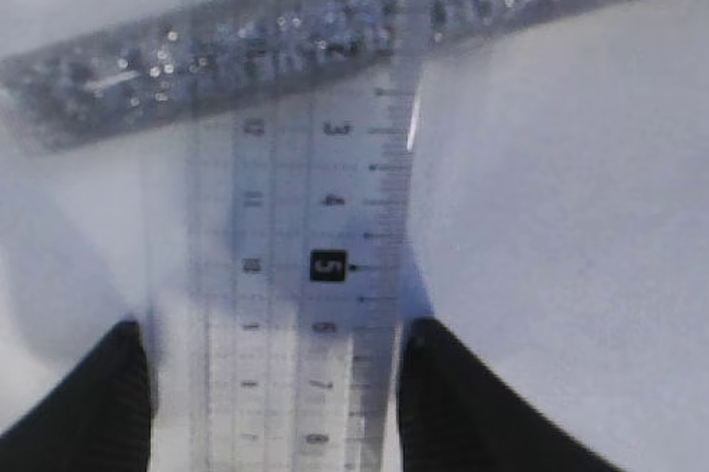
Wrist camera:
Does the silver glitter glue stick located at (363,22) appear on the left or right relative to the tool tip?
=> right
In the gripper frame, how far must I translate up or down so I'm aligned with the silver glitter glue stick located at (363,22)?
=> 55 mm up
